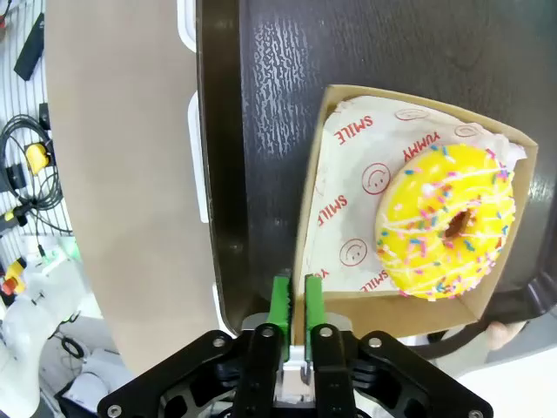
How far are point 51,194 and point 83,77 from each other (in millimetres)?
320

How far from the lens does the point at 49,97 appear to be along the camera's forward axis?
37.2 cm

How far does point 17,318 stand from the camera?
0.433 m

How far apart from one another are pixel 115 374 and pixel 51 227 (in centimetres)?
120.6

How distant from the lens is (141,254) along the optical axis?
447 millimetres

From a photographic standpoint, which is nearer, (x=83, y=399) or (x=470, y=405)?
(x=470, y=405)

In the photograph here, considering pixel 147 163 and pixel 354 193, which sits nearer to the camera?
pixel 354 193

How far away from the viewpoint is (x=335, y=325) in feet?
0.354

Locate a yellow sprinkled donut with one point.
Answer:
(445, 223)

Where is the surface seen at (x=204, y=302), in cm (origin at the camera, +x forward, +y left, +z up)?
(46.4, 10.1, -12.8)

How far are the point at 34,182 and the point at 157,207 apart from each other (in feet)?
1.292

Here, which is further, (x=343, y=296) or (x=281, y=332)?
(x=343, y=296)

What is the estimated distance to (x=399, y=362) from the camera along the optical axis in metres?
0.085

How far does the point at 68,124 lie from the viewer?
0.386 metres

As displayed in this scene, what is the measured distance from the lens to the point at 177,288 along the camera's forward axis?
461mm

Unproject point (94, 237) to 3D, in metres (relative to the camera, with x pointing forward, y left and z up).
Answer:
(0.448, 0.277, -0.030)

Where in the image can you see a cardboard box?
(348,201)

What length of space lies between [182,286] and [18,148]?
0.498m

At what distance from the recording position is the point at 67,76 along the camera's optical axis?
1.177 ft
